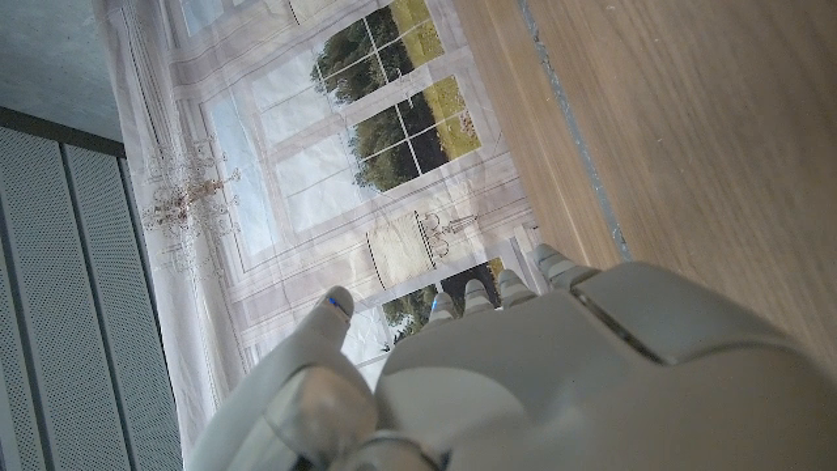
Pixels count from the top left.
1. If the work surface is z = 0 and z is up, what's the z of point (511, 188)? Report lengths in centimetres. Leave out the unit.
2.0
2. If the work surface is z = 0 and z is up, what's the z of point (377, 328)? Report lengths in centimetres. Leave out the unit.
33.9
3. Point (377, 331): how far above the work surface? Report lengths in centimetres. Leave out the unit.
34.1
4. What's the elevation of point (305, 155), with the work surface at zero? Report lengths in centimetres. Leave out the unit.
38.2
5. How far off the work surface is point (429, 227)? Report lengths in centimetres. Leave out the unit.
18.4
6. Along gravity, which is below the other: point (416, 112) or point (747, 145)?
point (747, 145)
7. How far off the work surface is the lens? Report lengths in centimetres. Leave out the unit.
13.0
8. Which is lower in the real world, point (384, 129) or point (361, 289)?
point (384, 129)
